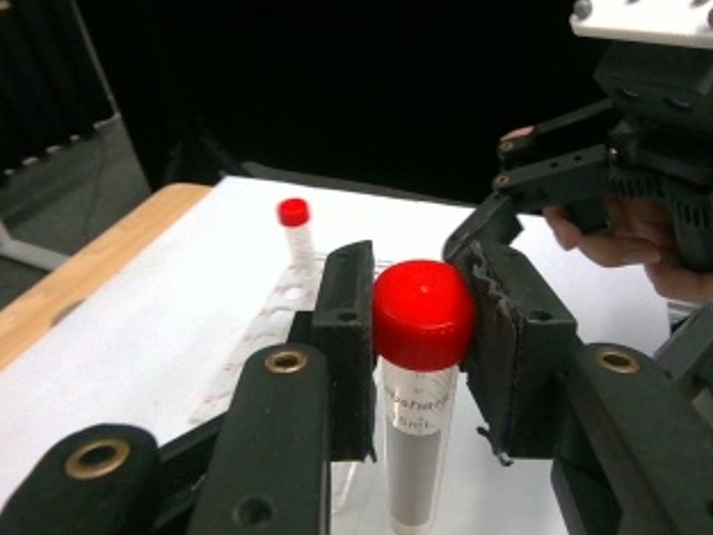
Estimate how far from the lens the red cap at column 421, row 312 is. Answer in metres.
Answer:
Roughly 0.085 metres from the viewpoint.
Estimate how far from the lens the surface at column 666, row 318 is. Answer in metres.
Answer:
Roughly 0.391 metres from the viewpoint.
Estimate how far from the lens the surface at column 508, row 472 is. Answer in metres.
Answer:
Roughly 0.306 metres from the viewpoint.
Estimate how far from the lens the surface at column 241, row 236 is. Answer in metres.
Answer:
Roughly 0.535 metres from the viewpoint.
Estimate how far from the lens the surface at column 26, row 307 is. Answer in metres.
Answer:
Roughly 0.505 metres from the viewpoint.
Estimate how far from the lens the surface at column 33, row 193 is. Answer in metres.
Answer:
Roughly 1.981 metres from the viewpoint.
